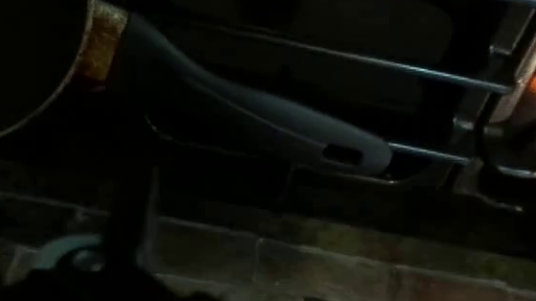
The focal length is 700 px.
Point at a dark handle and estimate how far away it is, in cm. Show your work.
Pixel: (275, 125)
Opposite edges: (116, 48), (365, 174)
Span in pixels = √((365 - 116)² + (174 - 48)²) = 279 px
Physical span ≈ 13.4 cm
Distance from the camera = focal length × physical span / span in pixels = 700 × 13.4 / 279 = 33.6 cm
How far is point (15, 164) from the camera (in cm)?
50.7
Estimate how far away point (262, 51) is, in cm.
39.9
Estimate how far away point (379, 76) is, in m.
0.41
